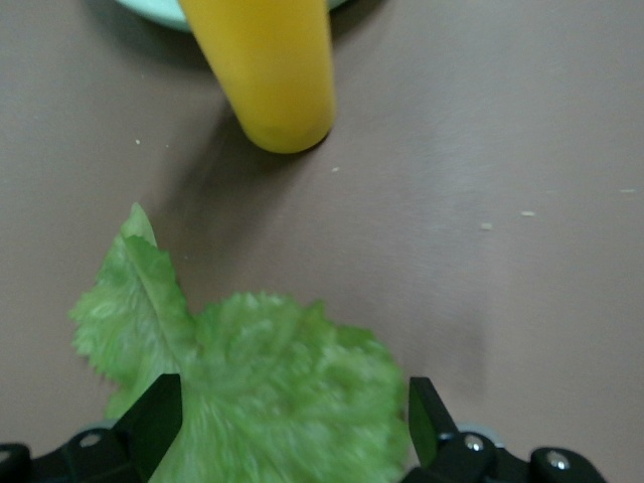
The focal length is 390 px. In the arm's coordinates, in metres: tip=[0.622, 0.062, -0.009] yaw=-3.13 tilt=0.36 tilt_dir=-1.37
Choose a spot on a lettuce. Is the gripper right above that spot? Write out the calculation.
Lettuce: pixel (294, 394)
Spot straight below the gripper: (299, 384)
Offset right in the image ≈ -0.001 m
Offset up in the image ≈ -0.003 m
Image right, in the arm's axes = (cos(yaw), sin(yaw)) = (cos(-3.13), sin(-3.13)) = (-1.000, -0.012)
Image up, in the arm's axes = (-sin(yaw), cos(yaw)) = (0.012, -1.000)
Move = offset right * image right + offset up * image up = -0.001 * (-1.000, -0.012) + (-0.003) * (0.012, -1.000) = (0.001, 0.003) m
New position = tip + move = (0.622, 0.062) + (0.001, 0.003) = (0.623, 0.065) m
Length of the move = sqrt(0.001^2 + 0.003^2) = 0.003 m
Lined up (within 0.02 m)? 0.003 < 0.02, so yes
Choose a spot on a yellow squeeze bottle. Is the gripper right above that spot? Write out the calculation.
Yellow squeeze bottle: pixel (267, 47)
Spot straight below the gripper: (299, 384)
Offset right in the image ≈ -0.002 m
Offset up in the image ≈ 0.107 m
Image right, in the arm's axes = (cos(yaw), sin(yaw)) = (cos(-3.13), sin(-3.13)) = (-1.000, -0.012)
Image up, in the arm's axes = (-sin(yaw), cos(yaw)) = (0.012, -1.000)
Move = offset right * image right + offset up * image up = -0.002 * (-1.000, -0.012) + 0.107 * (0.012, -1.000) = (0.003, -0.107) m
New position = tip + move = (0.622, 0.062) + (0.003, -0.107) = (0.625, -0.045) m
Length of the move = sqrt(0.003^2 + (-0.107)^2) = 0.107 m
Lined up (within 0.02 m)? 0.107 >= 0.02, so no
